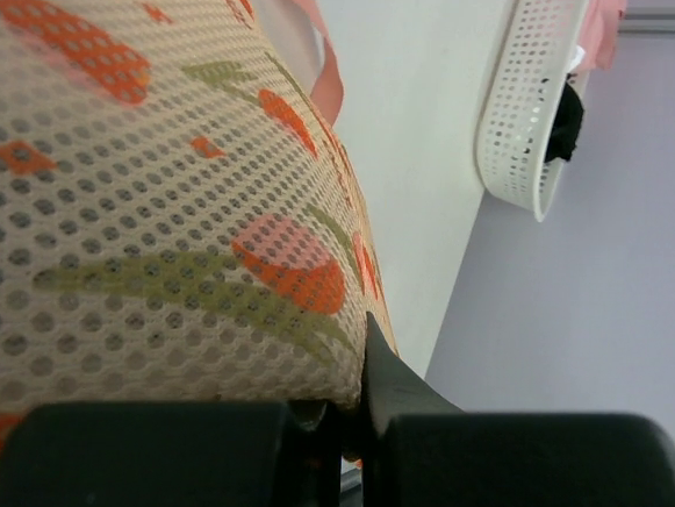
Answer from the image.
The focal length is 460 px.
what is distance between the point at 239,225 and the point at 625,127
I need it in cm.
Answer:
76.1 cm
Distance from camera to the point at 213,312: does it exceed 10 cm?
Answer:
no
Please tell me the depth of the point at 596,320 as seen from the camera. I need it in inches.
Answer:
24.5 in
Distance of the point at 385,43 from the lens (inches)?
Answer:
13.0 in
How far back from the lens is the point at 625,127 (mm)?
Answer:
668 mm
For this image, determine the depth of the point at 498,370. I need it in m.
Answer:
0.667 m
